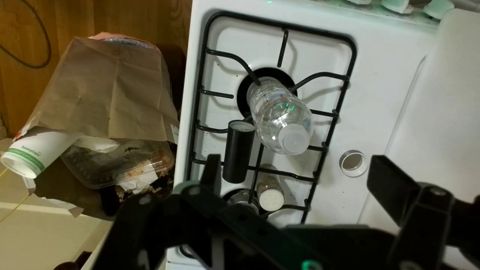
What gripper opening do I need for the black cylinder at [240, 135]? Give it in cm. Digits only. 3.8
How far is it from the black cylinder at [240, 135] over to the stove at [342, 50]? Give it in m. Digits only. 0.202
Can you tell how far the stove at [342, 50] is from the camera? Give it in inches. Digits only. 16.4
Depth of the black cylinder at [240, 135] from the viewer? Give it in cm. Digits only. 39.3
